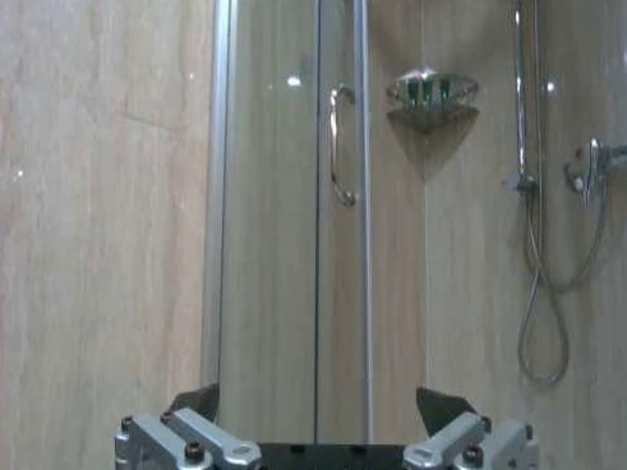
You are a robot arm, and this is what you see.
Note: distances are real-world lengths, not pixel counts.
| dist the spot at pixel [392, 231] to the spot at pixel [410, 372] | 0.36m |
| dist the spot at pixel [559, 119] to the spot at pixel [414, 192] | 0.47m |
| dist the spot at pixel [233, 161] to the spot at pixel [160, 262] | 0.26m |
| the spot at pixel [378, 42] depth from viewpoint | 1.39m |
